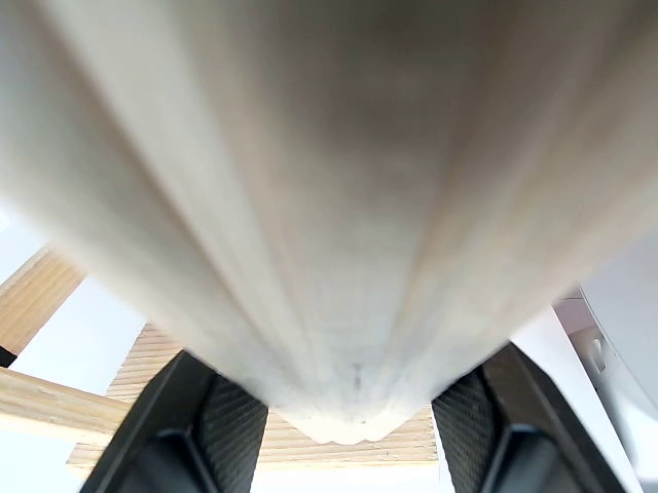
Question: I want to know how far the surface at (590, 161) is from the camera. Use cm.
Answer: roughly 4.3 cm

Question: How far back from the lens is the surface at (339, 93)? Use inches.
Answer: roughly 1.5 in

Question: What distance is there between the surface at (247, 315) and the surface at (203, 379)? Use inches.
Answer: roughly 0.7 in

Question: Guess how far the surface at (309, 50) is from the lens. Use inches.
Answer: roughly 1.4 in

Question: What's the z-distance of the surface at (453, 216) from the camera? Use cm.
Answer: roughly 4.5 cm

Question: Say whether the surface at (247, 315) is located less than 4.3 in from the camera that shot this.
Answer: yes

